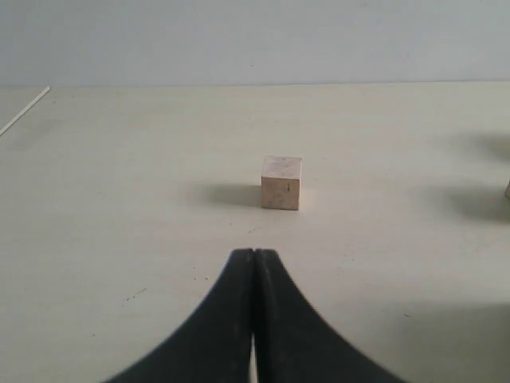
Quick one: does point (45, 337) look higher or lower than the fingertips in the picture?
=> In the picture, point (45, 337) appears lower than the fingertips.
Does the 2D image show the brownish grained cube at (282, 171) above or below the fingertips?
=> The brownish grained cube at (282, 171) appears above the fingertips in the 2D image.
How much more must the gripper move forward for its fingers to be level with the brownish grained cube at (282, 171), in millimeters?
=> Roughly 258 mm.
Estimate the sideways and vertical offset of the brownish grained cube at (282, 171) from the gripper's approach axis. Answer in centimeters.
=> It's 2.7 cm to the right and 6.0 cm down.
